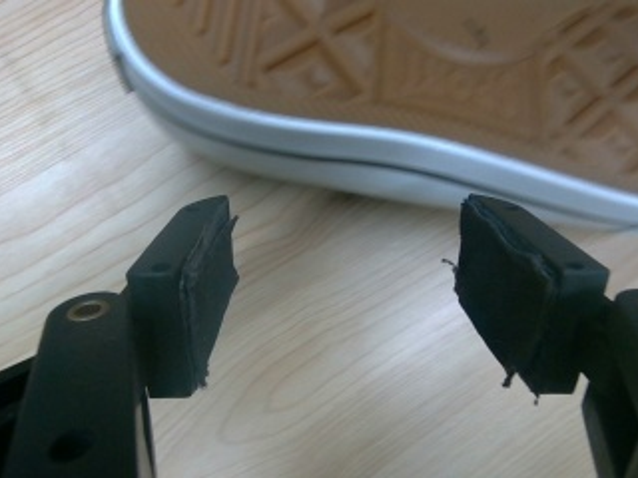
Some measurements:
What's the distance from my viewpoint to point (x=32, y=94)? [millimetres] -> 179 millimetres
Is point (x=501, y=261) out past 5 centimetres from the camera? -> yep
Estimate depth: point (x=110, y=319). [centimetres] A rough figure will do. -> 7 centimetres
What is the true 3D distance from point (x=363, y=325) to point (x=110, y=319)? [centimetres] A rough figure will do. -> 13 centimetres
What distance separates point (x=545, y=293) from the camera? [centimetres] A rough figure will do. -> 8 centimetres
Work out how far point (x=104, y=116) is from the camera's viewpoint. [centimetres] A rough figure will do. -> 18 centimetres
